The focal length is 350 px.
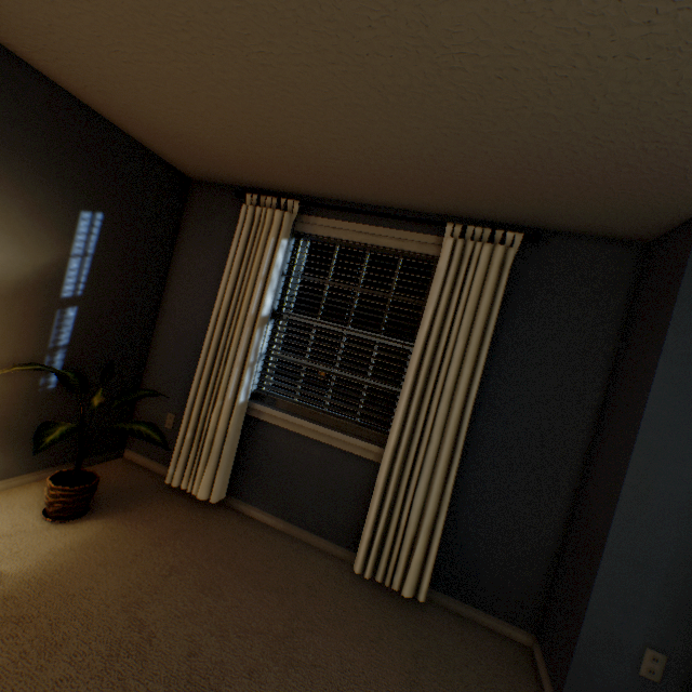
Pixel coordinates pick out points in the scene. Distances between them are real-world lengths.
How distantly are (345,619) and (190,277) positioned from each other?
2.69 m

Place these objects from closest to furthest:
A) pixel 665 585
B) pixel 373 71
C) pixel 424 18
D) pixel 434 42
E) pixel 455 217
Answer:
pixel 424 18, pixel 434 42, pixel 373 71, pixel 665 585, pixel 455 217

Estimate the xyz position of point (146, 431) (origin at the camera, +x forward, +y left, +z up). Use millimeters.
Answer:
(2059, 1187, -511)

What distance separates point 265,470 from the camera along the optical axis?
2.66 m

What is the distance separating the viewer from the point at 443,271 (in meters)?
2.16

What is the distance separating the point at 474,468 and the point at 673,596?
99 centimetres

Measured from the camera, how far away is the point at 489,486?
7.23 feet

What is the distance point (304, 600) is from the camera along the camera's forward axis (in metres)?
1.99

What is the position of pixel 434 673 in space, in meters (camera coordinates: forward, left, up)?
(1.75, -0.45, -1.65)

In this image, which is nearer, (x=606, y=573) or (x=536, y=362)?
(x=606, y=573)

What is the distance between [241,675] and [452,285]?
2261mm

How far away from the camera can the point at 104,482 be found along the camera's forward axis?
2611 mm

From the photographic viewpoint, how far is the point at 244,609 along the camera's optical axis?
1.83 metres

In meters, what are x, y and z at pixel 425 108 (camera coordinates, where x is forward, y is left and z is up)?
(1.40, -0.32, 0.96)

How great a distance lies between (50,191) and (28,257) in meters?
0.41

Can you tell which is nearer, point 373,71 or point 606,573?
point 373,71

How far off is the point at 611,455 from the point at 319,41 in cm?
226

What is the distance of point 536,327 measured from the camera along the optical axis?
2168 millimetres

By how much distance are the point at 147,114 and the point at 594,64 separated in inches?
87.7

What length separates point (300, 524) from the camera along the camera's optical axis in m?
2.56

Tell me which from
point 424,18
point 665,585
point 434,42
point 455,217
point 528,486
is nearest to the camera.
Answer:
point 424,18

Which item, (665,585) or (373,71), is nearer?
(373,71)

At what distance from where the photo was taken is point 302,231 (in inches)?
105
